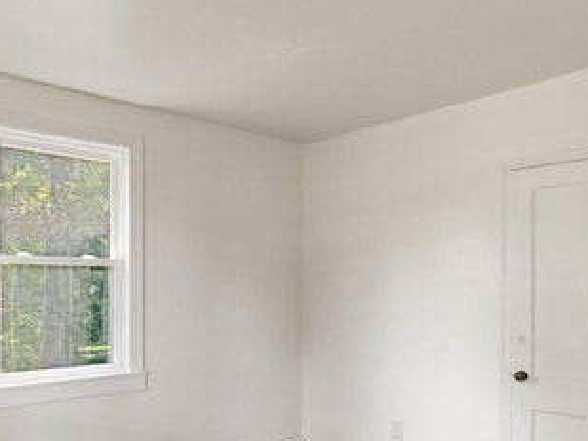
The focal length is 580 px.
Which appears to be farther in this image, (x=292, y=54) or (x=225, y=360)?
(x=225, y=360)

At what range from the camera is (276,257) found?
173 inches

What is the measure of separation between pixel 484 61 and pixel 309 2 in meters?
1.11

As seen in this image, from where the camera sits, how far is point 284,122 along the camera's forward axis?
13.3ft

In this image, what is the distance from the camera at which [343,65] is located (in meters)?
3.07

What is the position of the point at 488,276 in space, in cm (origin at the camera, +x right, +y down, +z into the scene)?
(111, 34, 345)

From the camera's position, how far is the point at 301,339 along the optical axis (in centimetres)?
449

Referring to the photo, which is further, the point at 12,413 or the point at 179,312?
the point at 179,312

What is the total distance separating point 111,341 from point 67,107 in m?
1.42

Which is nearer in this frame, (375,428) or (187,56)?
(187,56)

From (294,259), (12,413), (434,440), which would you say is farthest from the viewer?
(294,259)

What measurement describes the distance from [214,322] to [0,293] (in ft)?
4.75

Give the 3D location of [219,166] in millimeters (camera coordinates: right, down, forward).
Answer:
(-538, -367, 4074)

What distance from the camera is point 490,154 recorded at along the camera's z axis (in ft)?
11.6

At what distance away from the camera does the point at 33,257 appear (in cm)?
308

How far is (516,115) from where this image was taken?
11.3ft

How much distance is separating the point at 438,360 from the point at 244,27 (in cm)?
230

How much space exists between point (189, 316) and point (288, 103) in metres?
1.52

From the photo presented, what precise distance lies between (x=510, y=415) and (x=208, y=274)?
205 centimetres

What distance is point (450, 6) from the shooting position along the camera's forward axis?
2.47 m

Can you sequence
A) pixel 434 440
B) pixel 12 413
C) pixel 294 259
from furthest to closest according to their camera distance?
pixel 294 259 > pixel 434 440 > pixel 12 413

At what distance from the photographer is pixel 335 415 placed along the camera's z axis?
13.8 feet

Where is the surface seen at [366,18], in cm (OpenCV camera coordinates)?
(29, -83, 255)
